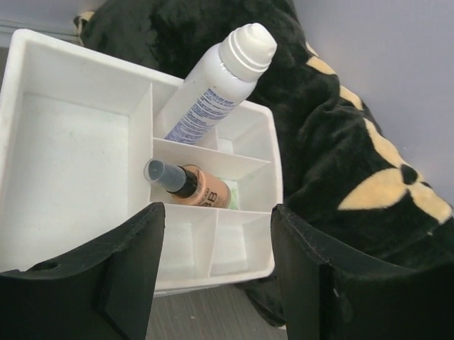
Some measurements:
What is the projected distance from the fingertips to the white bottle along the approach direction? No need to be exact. 10 cm from the fingertips.
